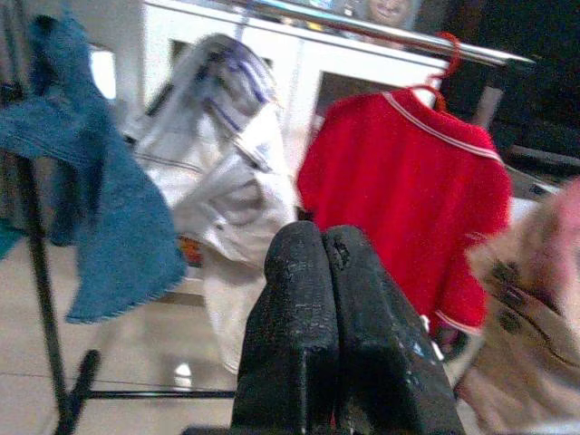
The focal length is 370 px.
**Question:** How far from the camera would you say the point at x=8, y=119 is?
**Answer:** Maybe 0.395 meters.

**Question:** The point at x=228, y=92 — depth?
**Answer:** Close to 0.532 meters.

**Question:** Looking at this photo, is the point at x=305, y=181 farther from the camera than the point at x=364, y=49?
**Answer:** Nope.

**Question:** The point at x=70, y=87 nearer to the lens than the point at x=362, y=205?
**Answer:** Yep.

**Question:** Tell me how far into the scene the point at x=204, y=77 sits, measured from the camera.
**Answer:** Close to 0.548 meters.

